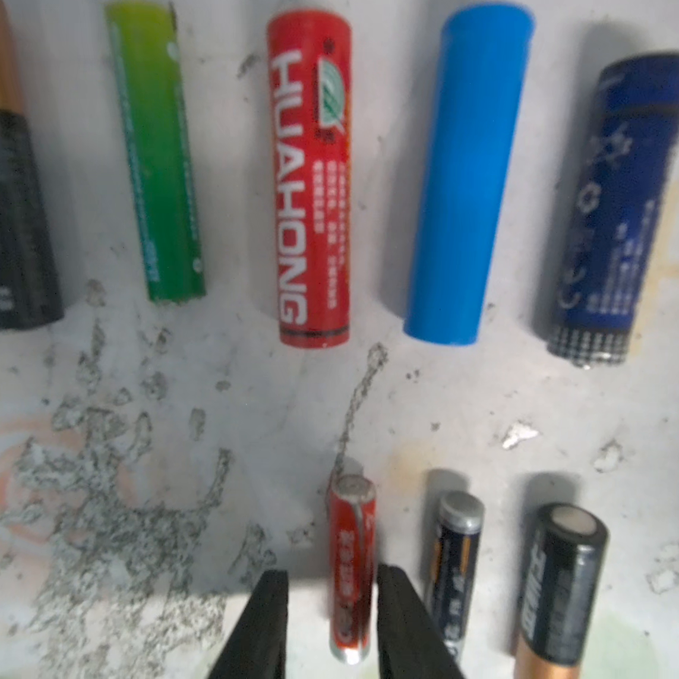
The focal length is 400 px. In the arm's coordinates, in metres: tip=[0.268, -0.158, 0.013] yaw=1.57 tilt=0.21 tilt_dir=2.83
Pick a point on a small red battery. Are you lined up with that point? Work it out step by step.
Small red battery: at (352, 584)
Spot straight below the gripper: (333, 569)
Offset right in the picture ≈ 0.004 m
Offset up in the picture ≈ 0.002 m
Picture right, in the arm's axes = (cos(yaw), sin(yaw)) = (cos(1.57), sin(1.57)) = (0.001, 1.000)
Picture up, in the arm's axes = (-sin(yaw), cos(yaw)) = (-1.000, 0.001)
Move = offset right × picture right + offset up × picture up = 0.004 × (0.001, 1.000) + 0.002 × (-1.000, 0.001) = (-0.002, 0.004) m
Goal = tip + move = (0.268, -0.158) + (-0.002, 0.004) = (0.266, -0.154) m
Distance to move = √((-0.002)² + 0.004²) = 0.004 m
Lined up (within 0.02 m)? 0.004 < 0.02, so yes
